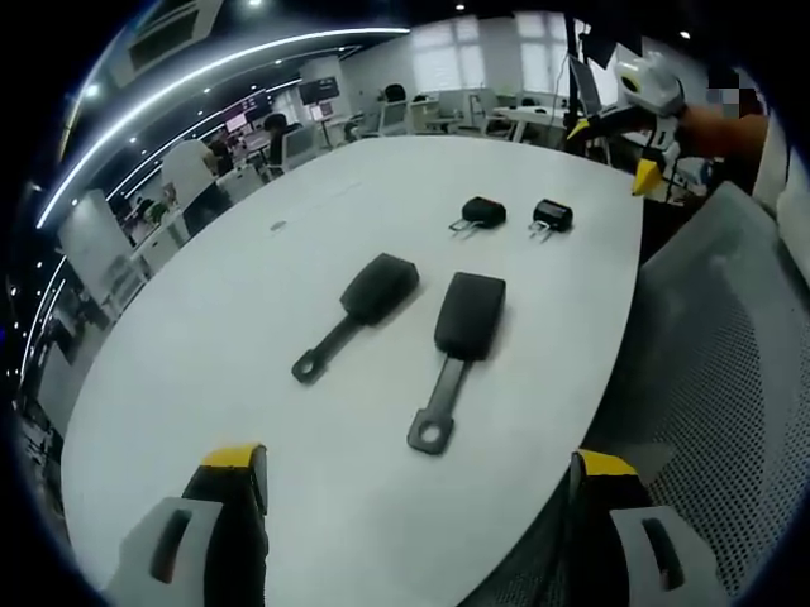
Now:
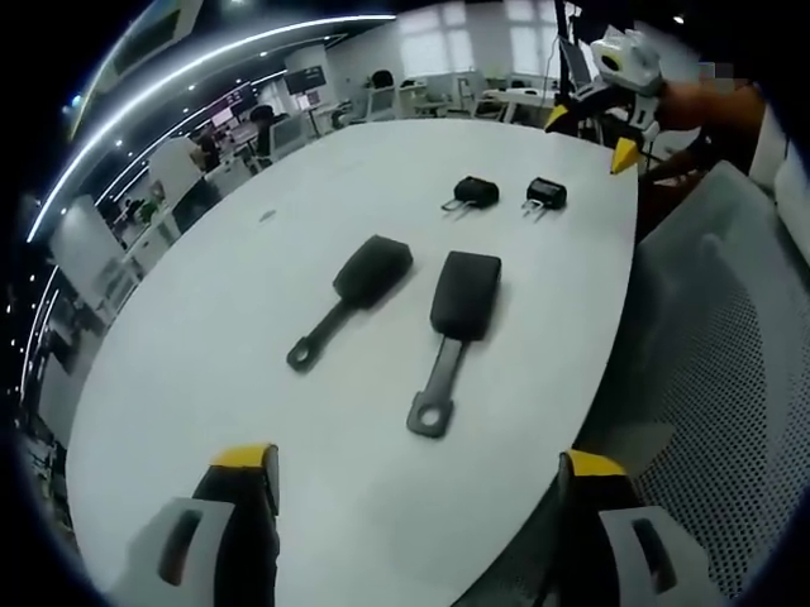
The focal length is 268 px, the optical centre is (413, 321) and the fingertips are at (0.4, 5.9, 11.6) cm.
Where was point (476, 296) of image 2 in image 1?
[480, 317]
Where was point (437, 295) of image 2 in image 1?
[441, 315]
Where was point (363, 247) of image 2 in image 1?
[371, 265]
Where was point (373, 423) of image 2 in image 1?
[375, 437]
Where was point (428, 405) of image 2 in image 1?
[429, 422]
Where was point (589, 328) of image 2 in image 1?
[590, 350]
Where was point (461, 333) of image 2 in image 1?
[464, 353]
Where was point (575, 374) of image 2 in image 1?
[575, 395]
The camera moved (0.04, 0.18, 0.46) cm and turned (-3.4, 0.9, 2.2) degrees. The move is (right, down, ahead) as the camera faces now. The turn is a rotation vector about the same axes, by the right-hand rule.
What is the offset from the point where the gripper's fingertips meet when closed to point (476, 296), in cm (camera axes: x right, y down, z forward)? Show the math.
In image 1: (480, 317)
Lens distortion: small
With the camera's turn undone = (480, 317) rotated by (3.4, -0.9, -2.2) degrees = (475, 299)
Disparity in y = 299 - 296 = 3 px, too small to triangulate
Estimated depth ≈ 20.8 cm
Right of the camera = (x - centre x) · depth / focal length = (476 - 413) · 20.8 / 268 = 4.9 cm
Down from the camera = (y - centre y) · depth / focal length = (296 - 321) · 20.8 / 268 = -1.9 cm
From the fingertips = (right, down, depth) - fingertips = (4.9, -1.9, 20.8) - (0.4, 5.9, 11.6) = (4.5, -7.8, 9.2) cm
Would closing now pinch that exact spot? no
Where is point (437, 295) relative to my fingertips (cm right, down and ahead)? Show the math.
In image 1: (441, 315)
Lens distortion: small
With the camera's turn undone = (441, 315) rotated by (3.4, -0.9, -2.2) degrees = (436, 298)
Disparity in y = 298 - 295 = 3 px, too small to triangulate
Estimated depth ≈ 21.6 cm
Right of the camera = (x - centre x) · depth / focal length = (437 - 413) · 21.6 / 268 = 1.9 cm
Down from the camera = (y - centre y) · depth / focal length = (295 - 321) · 21.6 / 268 = -2.1 cm
From the fingertips = (right, down, depth) - fingertips = (1.9, -2.1, 21.6) - (0.4, 5.9, 11.6) = (1.5, -8.0, 10.0) cm
Would closing now pinch that exact spot? no
